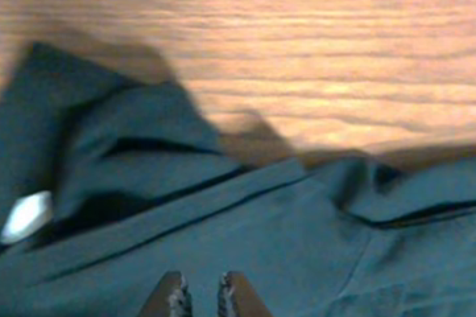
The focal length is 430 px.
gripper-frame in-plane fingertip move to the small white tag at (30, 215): 3.6 in left; 2.5 in down
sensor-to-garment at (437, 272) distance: 11.5 in
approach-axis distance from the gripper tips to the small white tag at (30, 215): 4.6 in
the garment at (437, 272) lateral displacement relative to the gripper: 6.3 in right
